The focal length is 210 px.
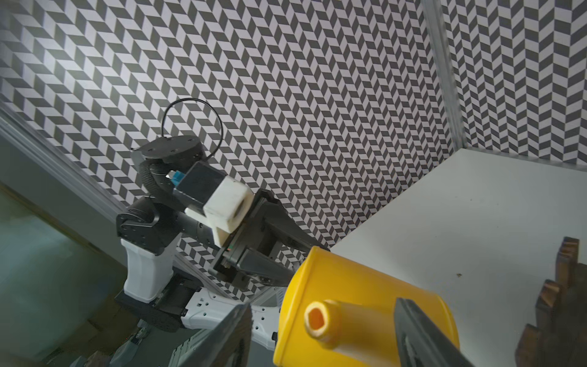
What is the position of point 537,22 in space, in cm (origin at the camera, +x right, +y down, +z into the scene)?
(46.0, -31.2, 40.4)

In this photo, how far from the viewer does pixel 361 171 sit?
71.9 centimetres

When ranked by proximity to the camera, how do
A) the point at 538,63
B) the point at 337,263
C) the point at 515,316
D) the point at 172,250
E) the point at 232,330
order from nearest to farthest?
1. the point at 232,330
2. the point at 337,263
3. the point at 172,250
4. the point at 515,316
5. the point at 538,63

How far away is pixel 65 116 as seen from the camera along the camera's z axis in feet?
1.48

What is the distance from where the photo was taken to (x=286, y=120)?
584 millimetres

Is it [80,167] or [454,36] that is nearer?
[80,167]

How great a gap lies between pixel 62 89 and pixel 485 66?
994 mm

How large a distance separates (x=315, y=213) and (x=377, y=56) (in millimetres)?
488

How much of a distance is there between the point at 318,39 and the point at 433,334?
620 millimetres

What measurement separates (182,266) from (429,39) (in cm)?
99.1

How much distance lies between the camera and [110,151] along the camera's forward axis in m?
0.50

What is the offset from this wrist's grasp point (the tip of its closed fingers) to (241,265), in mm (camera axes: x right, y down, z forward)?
(-66, 17, 102)

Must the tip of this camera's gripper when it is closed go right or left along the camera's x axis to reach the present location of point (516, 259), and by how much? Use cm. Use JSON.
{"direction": "right", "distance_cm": 41.6}

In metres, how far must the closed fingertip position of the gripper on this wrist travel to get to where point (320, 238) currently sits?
0.68

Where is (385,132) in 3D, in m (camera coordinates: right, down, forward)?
(0.276, -0.180, 0.693)

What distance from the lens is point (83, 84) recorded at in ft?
1.45

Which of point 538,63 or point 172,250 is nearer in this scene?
point 172,250

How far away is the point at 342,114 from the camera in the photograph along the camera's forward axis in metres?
0.62

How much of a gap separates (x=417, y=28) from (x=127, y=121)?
0.81 metres

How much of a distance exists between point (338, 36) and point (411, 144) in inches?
16.41

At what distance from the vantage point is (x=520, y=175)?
53.8 cm

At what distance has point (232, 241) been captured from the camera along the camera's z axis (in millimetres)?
210

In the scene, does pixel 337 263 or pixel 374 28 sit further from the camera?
pixel 374 28

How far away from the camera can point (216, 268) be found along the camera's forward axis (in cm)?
20.8

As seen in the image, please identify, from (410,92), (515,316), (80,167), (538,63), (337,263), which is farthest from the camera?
(410,92)

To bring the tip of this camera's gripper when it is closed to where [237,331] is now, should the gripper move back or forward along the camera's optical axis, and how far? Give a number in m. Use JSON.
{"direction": "back", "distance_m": 0.020}

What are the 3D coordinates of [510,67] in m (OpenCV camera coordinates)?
(0.487, -0.272, 0.484)
